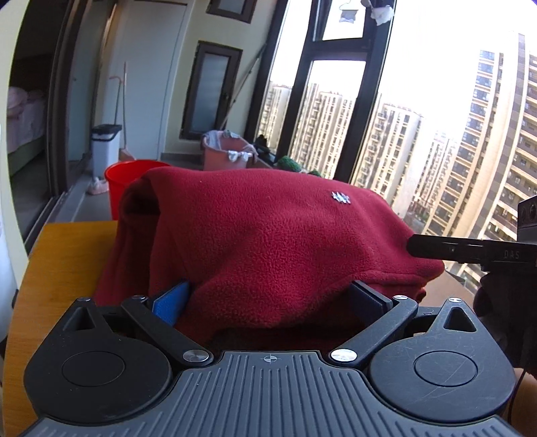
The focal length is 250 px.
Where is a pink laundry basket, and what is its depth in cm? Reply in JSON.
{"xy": [217, 158], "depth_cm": 183.7}
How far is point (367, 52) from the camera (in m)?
1.092
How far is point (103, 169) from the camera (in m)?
1.466
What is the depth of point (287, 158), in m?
1.767
